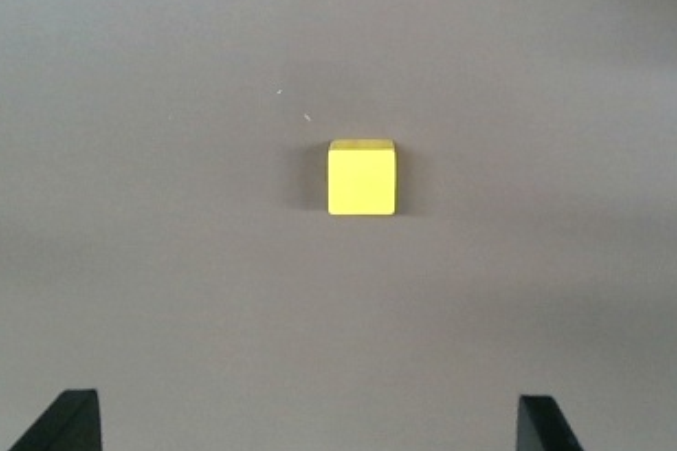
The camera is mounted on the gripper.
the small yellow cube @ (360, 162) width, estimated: 4.8 cm.
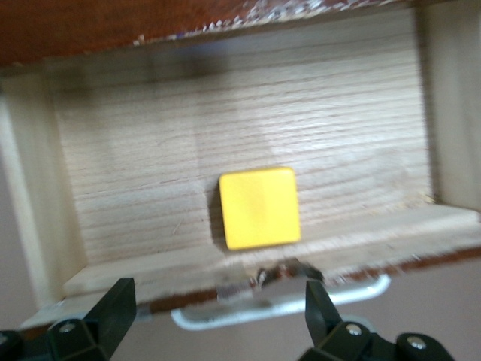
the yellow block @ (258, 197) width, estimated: 5.2 cm.
